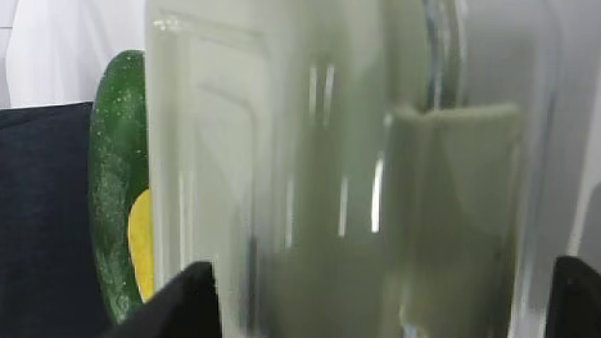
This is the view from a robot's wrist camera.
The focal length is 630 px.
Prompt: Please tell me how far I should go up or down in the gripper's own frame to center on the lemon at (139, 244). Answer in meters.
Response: Down: 0.058 m

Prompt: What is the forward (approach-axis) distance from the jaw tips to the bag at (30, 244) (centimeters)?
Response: Around 22.5 cm

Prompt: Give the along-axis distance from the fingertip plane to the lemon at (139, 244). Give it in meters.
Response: Around 0.119 m

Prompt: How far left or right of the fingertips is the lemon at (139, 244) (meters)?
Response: Left: 0.093 m

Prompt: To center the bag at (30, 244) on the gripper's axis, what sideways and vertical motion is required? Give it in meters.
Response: Left: 0.200 m, down: 0.121 m

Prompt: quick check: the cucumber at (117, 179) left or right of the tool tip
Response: Left

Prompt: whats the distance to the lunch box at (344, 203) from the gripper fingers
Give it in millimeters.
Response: Around 37 mm

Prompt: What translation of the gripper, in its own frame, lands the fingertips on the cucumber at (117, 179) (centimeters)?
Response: Left: 12.2 cm, down: 5.6 cm, forward: 17.6 cm

